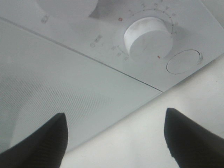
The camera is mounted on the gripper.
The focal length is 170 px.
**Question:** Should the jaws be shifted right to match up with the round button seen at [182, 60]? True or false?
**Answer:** True.

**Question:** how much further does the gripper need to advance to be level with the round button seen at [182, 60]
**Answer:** Looks like 2.7 inches.

